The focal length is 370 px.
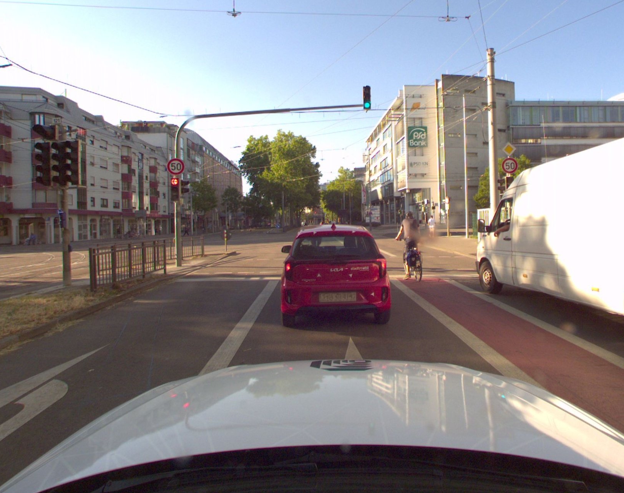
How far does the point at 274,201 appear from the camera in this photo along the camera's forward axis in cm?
6323

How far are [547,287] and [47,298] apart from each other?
9.39 metres

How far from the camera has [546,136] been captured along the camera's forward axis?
201 ft

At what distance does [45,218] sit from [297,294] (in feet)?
158

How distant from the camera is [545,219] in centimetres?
560

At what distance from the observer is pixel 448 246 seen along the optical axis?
19385mm

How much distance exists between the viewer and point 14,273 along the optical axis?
15.0m

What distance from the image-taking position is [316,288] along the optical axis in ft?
17.2

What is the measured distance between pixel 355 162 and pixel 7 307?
23430 millimetres

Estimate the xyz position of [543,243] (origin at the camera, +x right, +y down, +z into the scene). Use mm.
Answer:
(3673, -47, 5659)

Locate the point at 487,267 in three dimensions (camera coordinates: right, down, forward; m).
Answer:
(3.79, 0.43, 7.81)

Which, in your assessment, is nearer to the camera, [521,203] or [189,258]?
[521,203]

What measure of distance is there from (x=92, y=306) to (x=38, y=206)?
44.3 m

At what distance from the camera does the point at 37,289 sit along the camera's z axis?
9.80 meters

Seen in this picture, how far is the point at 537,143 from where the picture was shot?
60.5m

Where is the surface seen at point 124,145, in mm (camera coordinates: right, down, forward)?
(-29050, -15851, 59492)

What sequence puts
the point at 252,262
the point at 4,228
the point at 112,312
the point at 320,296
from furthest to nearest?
the point at 4,228, the point at 252,262, the point at 112,312, the point at 320,296

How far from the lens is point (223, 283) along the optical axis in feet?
31.8

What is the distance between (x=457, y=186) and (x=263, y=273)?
186ft

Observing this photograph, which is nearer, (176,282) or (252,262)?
(176,282)

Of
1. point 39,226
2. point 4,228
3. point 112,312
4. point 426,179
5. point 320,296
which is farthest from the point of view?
point 426,179

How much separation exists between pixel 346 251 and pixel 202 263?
10238 millimetres
